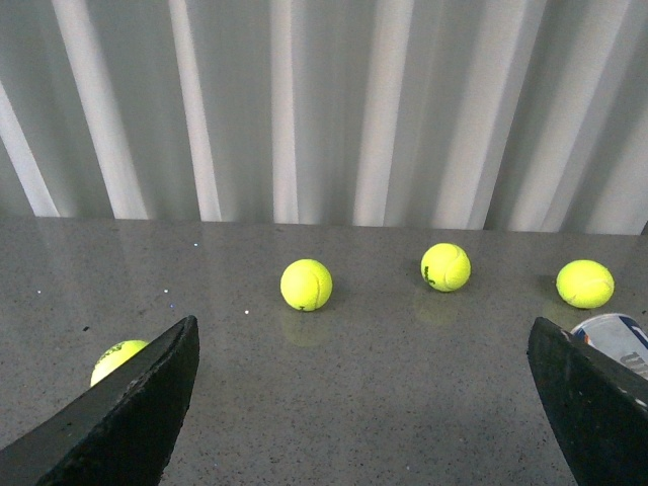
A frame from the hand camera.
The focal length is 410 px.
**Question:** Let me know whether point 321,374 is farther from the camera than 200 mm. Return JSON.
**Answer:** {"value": true}

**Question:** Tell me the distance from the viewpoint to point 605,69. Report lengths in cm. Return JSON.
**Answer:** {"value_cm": 58.8}

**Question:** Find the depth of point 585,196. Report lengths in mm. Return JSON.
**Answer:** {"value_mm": 731}

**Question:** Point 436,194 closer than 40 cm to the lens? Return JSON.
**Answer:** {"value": false}

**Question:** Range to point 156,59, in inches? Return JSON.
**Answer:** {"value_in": 23.8}

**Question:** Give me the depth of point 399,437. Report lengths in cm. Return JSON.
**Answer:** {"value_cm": 38.2}

